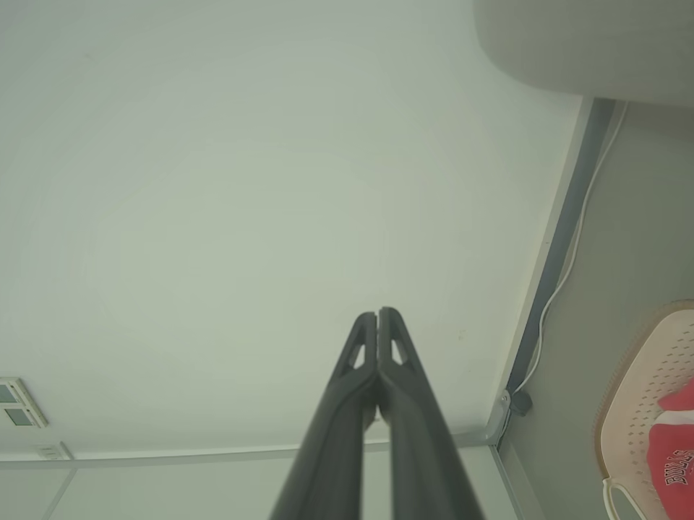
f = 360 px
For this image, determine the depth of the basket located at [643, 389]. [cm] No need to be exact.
42cm
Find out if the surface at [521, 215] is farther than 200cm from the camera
Nope
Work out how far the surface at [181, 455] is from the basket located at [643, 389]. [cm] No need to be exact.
112cm
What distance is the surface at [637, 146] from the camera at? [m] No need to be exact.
0.59m
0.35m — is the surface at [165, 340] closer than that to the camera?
Nope
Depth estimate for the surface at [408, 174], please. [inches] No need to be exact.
28in
